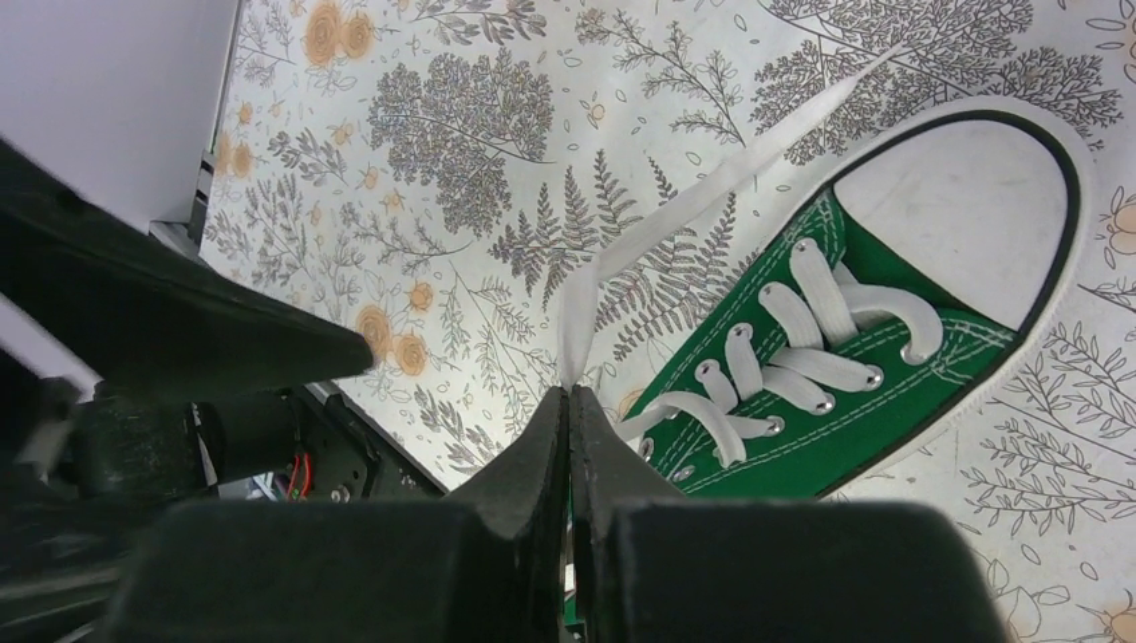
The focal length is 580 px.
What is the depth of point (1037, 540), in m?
0.202
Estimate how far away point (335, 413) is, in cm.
42.6
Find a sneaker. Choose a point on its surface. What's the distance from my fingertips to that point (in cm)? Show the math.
Where the fingertips would meet: pixel (570, 399), depth ≈ 14.9 cm
Sneaker: pixel (882, 318), depth ≈ 18.7 cm
Ahead = object depth − fingertip depth = 18.7 − 14.9 = 3.8 cm
Right of the fingertips ≈ 10.1 cm
Down from the fingertips ≈ -2.1 cm
Straight-line distance = √(ahead² + right² + down²) = √(3.8² + 10.1² + (-2.1)²) = 11.0 cm
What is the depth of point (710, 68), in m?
0.258
